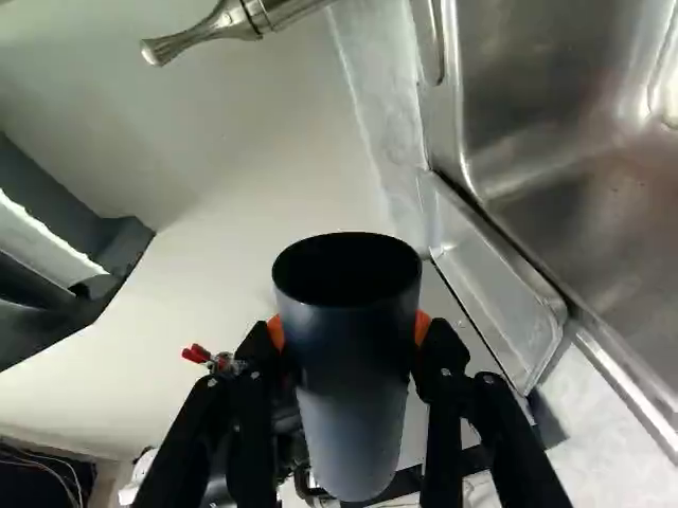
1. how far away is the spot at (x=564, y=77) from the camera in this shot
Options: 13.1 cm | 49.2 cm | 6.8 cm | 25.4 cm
25.4 cm
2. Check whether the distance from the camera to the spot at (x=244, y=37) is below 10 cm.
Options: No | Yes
No
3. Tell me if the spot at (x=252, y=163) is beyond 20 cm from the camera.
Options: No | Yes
Yes
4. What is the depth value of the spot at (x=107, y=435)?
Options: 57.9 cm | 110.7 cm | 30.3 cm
110.7 cm
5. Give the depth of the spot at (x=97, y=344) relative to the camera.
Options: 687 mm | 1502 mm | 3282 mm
687 mm
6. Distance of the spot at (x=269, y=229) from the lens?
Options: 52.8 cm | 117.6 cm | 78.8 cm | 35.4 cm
52.8 cm
